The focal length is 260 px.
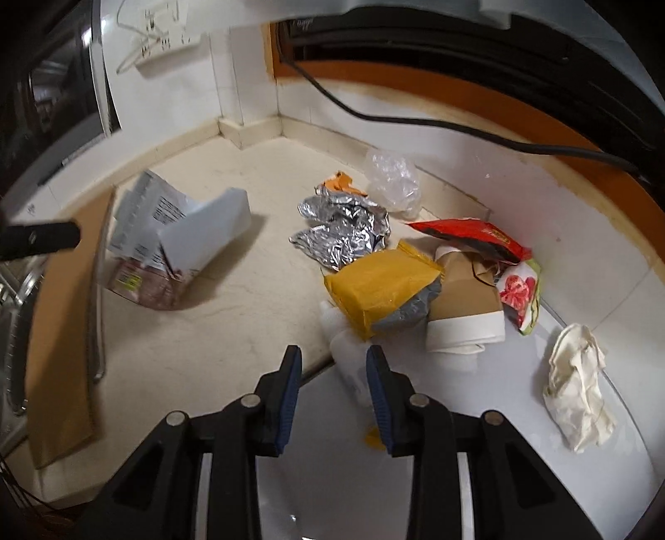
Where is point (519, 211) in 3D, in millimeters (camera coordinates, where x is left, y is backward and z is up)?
(-154, -162, 61)

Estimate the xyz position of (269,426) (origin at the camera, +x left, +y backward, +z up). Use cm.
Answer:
(1.8, -6.2, -4.0)

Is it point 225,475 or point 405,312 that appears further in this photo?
point 405,312

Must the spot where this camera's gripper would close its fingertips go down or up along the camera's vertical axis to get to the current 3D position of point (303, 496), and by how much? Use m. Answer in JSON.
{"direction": "down", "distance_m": 0.080}

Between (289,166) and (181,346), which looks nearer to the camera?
(181,346)

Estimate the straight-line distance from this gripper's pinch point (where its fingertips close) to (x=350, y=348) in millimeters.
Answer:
13

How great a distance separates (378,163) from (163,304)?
224 millimetres

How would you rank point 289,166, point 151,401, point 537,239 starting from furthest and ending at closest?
point 289,166 > point 537,239 > point 151,401

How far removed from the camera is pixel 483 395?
135mm

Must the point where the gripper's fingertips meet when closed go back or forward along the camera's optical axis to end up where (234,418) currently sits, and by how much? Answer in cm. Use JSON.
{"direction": "back", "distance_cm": 7.1}

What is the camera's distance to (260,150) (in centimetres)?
36.8

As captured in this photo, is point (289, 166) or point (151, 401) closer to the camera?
point (151, 401)

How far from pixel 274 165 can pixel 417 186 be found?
21.4cm

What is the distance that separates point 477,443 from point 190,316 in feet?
0.641

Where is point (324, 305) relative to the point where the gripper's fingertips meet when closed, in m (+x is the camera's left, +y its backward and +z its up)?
(0.007, -0.041, 0.023)

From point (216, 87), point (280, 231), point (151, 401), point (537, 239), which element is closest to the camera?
point (151, 401)

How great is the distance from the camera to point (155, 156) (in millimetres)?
392

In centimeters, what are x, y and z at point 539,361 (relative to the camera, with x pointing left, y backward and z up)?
(-16.2, -14.4, -6.0)

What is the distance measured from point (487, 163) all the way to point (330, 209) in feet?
0.462

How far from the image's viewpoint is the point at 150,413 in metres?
0.125

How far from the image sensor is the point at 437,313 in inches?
6.04

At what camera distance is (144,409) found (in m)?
0.126

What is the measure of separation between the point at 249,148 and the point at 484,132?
38.2 cm

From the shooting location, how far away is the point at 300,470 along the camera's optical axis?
11.4 centimetres

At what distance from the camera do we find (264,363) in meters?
0.153

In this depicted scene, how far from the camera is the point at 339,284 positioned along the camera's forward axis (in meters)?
0.149

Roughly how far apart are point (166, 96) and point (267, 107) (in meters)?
0.237
